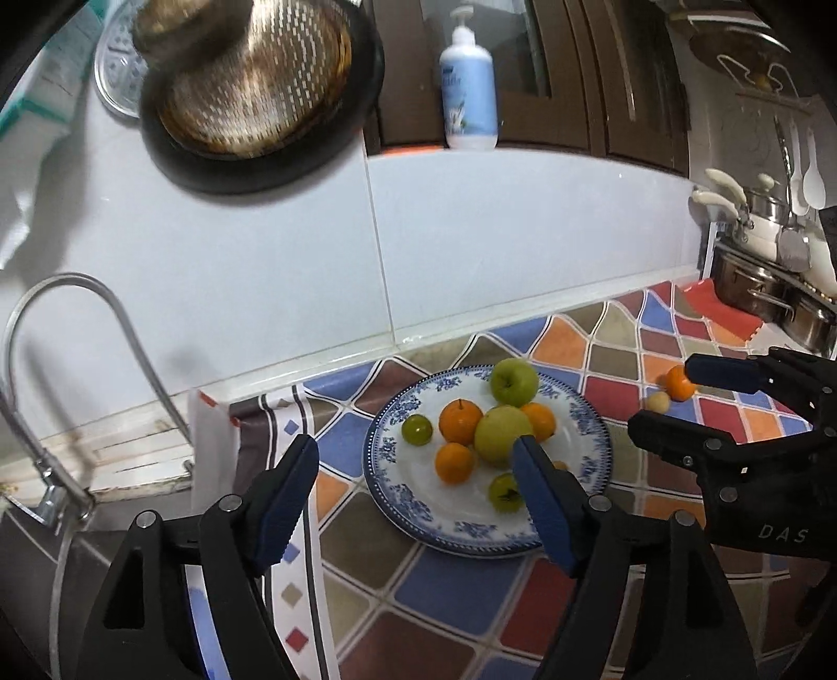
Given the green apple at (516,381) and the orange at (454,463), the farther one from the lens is the green apple.
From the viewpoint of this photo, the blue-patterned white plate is 8 inches away.
